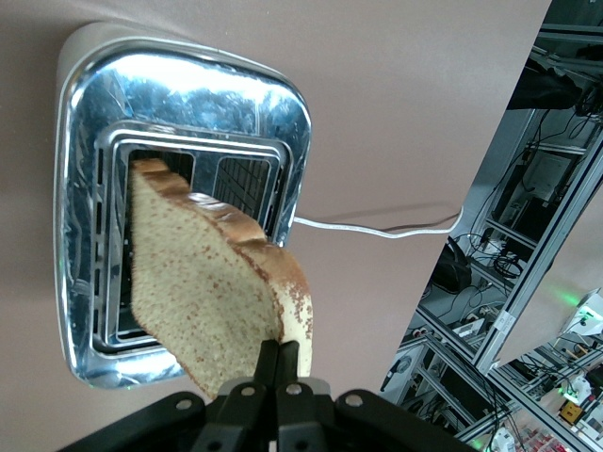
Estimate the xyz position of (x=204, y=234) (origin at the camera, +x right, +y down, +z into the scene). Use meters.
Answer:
(-0.048, 0.003, 0.176)

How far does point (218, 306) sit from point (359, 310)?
57.2cm

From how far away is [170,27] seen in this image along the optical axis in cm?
33.1

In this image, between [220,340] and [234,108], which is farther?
[234,108]

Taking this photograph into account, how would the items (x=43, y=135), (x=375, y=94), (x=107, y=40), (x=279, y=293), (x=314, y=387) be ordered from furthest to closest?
(x=375, y=94) → (x=43, y=135) → (x=107, y=40) → (x=279, y=293) → (x=314, y=387)

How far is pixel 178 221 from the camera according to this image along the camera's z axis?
18.8cm

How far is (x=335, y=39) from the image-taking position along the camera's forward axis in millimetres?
419

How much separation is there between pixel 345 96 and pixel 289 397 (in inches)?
16.42

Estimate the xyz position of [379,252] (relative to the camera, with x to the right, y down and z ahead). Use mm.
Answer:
(136, 46, 659)

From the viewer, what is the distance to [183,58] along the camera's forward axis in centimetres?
18.8

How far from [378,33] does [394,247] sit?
36.6cm

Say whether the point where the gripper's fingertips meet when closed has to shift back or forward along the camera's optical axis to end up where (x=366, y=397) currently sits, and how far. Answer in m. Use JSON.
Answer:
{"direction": "back", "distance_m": 0.055}

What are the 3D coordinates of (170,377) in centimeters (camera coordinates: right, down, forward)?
(-10.5, 11.7, 28.4)

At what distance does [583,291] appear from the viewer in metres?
1.51

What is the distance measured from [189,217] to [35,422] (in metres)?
0.47

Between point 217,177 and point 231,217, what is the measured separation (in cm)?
6.4

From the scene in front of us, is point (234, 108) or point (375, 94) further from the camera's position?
point (375, 94)

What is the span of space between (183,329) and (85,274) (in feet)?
0.23

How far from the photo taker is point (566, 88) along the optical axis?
4.741 feet

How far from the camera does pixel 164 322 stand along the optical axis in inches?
8.52

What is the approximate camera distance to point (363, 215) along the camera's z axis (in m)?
0.59

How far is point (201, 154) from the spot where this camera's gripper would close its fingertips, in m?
0.12

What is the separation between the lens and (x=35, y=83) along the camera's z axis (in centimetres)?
30.1

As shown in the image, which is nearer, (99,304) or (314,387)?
(314,387)

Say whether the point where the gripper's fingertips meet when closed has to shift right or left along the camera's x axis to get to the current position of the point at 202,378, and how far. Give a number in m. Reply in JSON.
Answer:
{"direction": "left", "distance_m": 0.045}

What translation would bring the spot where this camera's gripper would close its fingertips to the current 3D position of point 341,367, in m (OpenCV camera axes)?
(0.093, 0.246, 0.629)

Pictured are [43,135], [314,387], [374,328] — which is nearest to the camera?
[314,387]
